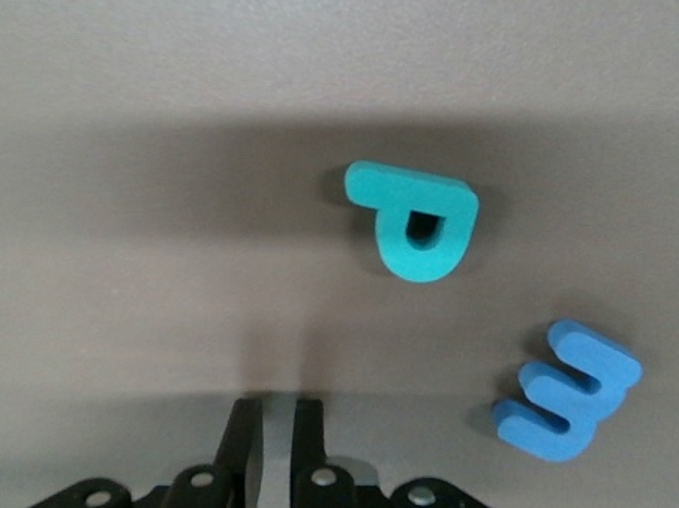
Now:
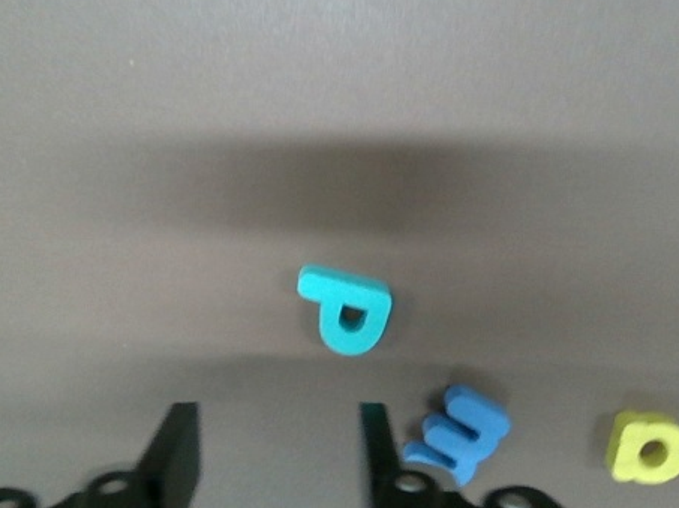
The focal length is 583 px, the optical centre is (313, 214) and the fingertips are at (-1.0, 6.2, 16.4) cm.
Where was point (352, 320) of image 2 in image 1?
[425, 232]
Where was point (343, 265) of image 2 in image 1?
[408, 161]
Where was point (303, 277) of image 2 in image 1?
[353, 176]
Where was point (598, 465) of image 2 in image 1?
out of view
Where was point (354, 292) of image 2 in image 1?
[425, 193]
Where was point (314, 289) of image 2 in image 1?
[368, 191]
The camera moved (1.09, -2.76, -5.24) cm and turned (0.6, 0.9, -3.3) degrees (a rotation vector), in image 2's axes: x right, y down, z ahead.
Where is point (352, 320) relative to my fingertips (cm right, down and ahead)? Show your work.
Same point in image 1: (425, 232)
Lens distortion: small
Corrected for the turn = (425, 232) rotated by (-0.6, -0.9, 3.3) degrees = (414, 244)
Disparity in y = 244 − 320 = -76 px
Pixels from centre = 244 − 214 = 30 px
Depth = (focal length × move down − pixels from centre × move ahead) ÷ disparity = (583 × (-2.76) − 30 × (-5.24)) ÷ (-76) = (-1609.08 − (-157.2)) ÷ (-76) = -1451.88 ÷ (-76) = 19.1 cm
Right of the camera = (x − centre x) × depth ÷ focal length = (352 − 313) × 19.1 ÷ 583 = 1.3 cm
Down from the camera = (y − centre y) × depth ÷ focal length = (320 − 214) × 19.1 ÷ 583 = 3.5 cm
From the fingertips = (right, down, depth) − fingertips = (1.3, 3.5, 19.1) − (-1.0, 6.2, 16.4) = (2.3, -2.7, 2.7) cm
Between the fingers? no
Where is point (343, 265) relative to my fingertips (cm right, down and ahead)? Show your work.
Same point in image 1: (408, 161)
Lens distortion: small
Corrected for the turn = (408, 161) rotated by (-0.6, -0.9, 3.3) degrees = (401, 173)
Disparity in y = 173 − 265 = -92 px
Pixels from centre = 173 − 214 = -41 px
Depth = (focal length × move down − pixels from centre × move ahead) ÷ disparity = (583 × (-2.76) − (-41) × (-5.24)) ÷ (-92) = (-1609.08 − 214.84) ÷ (-92) = -1823.92 ÷ (-92) = 19.8 cm
Right of the camera = (x − centre x) × depth ÷ focal length = (343 − 313) × 19.8 ÷ 583 = 1.0 cm
Down from the camera = (y − centre y) × depth ÷ focal length = (265 − 214) × 19.8 ÷ 583 = 1.7 cm
From the fingertips = (right, down, depth) − fingertips = (1.0, 1.7, 19.8) − (-1.0, 6.2, 16.4) = (2.0, -4.5, 3.4) cm
Between the fingers? no
